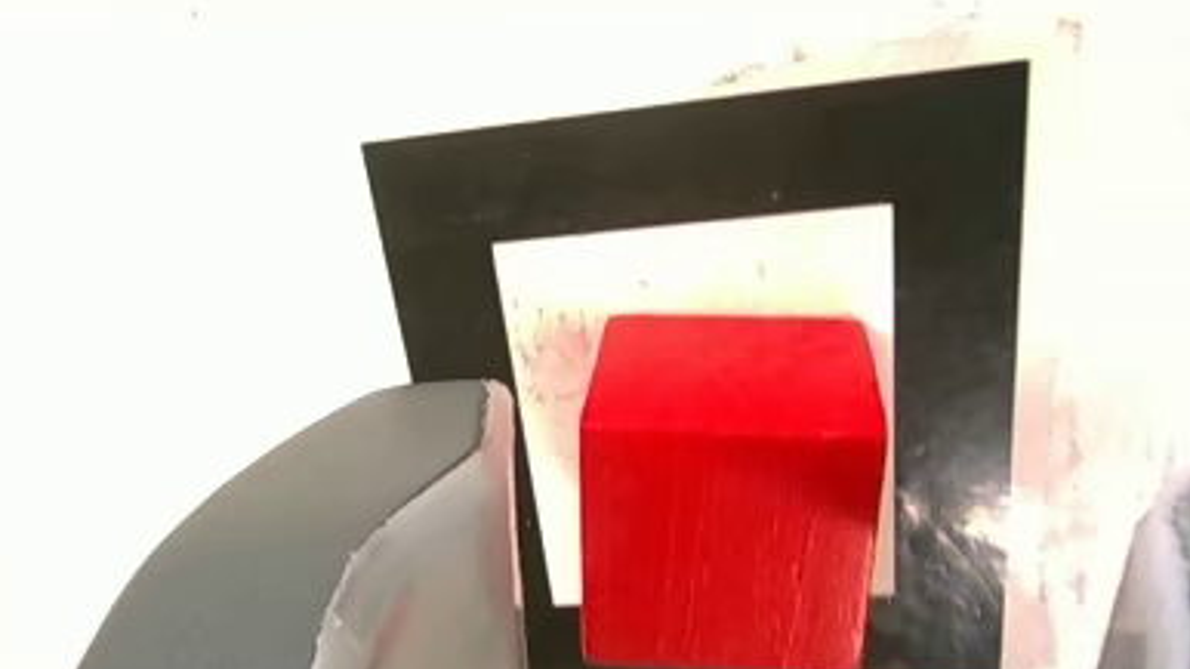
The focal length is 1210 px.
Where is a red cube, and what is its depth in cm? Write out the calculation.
Position in the image: (735, 442)
Edge pixels: (583, 492), (878, 497)
Apparent size = sqrt((878 - 583)**2 + (497 - 492)**2) = 295 px
Physical size ~ 3.9 cm
Depth = focal length * physical size / apparent size = 1210 * 3.9 / 295 = 16.0 cm
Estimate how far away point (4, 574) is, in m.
0.248
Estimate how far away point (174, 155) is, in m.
0.195
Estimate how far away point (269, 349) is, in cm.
21.0
